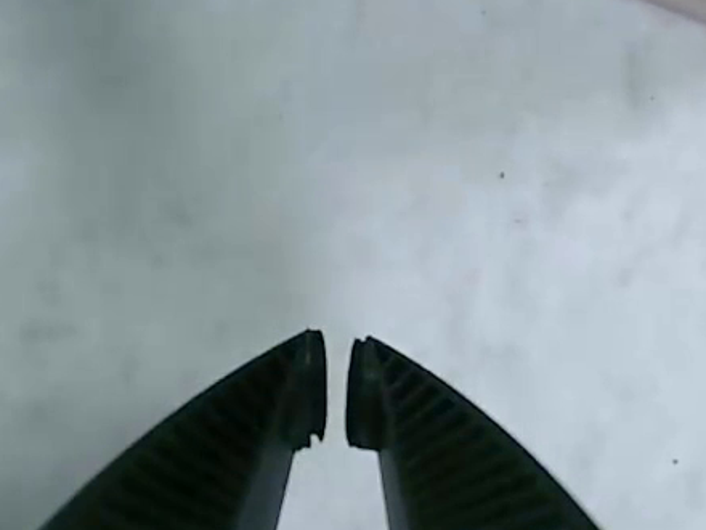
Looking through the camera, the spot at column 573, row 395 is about 173 mm away.
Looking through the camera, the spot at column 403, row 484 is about 97 mm away.
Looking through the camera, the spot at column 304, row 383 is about 122 mm away.
